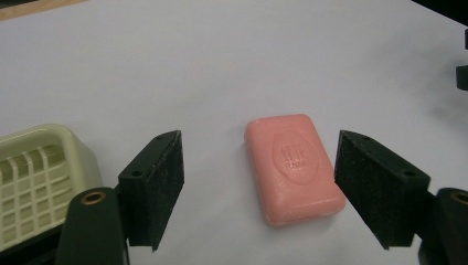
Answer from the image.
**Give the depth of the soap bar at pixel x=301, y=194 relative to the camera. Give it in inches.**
5.9 in

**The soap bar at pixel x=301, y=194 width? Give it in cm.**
5.1 cm

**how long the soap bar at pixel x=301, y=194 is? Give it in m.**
0.075 m

